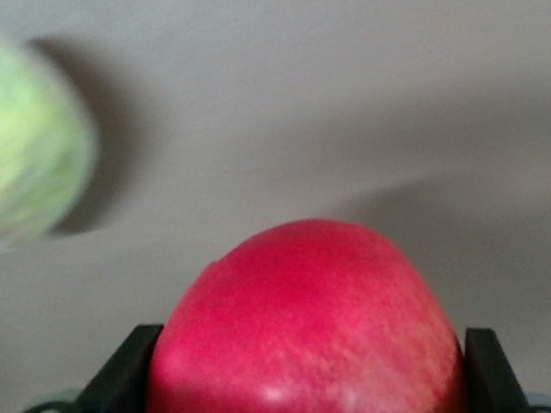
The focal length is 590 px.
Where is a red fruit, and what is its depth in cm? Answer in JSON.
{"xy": [305, 380], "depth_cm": 11.2}
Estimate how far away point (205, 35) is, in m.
0.24
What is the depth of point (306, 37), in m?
0.24
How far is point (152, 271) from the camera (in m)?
0.25
